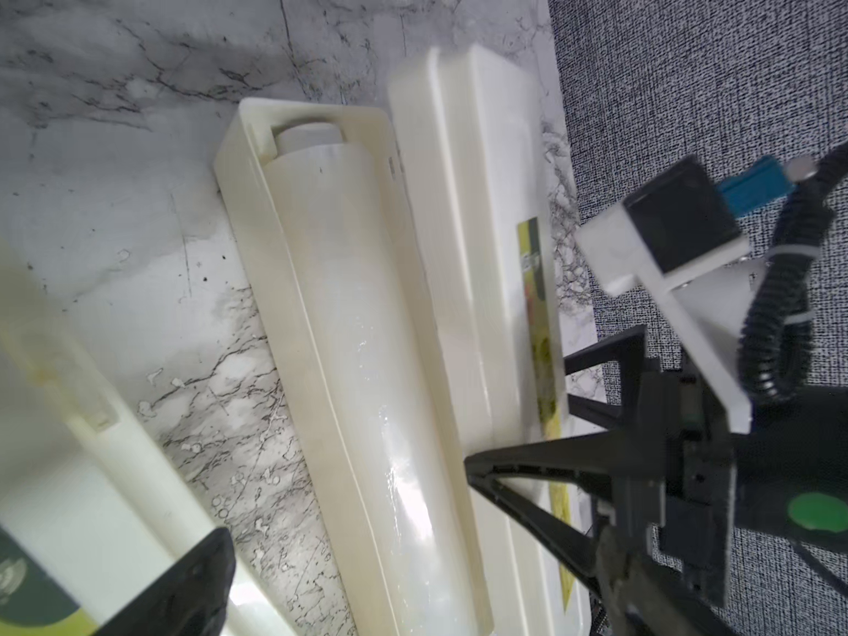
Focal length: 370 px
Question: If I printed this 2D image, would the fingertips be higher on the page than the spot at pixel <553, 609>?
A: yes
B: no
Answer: A: yes

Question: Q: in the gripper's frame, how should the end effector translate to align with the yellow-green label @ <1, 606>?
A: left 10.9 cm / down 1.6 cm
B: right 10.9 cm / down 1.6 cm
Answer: A: left 10.9 cm / down 1.6 cm

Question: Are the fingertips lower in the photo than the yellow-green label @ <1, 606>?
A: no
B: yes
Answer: A: no

